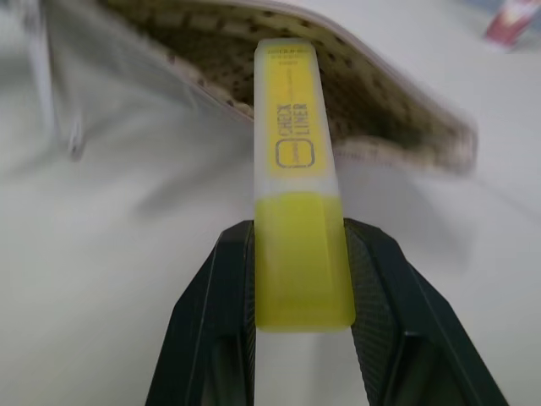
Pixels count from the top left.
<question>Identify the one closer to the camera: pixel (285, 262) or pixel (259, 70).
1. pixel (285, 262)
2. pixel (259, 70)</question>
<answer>1.</answer>
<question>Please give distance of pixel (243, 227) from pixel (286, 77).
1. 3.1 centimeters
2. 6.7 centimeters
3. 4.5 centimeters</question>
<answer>2.</answer>
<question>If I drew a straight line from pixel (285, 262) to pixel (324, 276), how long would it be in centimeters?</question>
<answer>1.0 centimeters.</answer>
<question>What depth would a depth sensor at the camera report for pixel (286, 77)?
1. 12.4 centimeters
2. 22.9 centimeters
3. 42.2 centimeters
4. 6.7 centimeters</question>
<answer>1.</answer>
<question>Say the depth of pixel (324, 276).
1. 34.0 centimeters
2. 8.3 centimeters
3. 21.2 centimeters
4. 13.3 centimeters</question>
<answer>2.</answer>
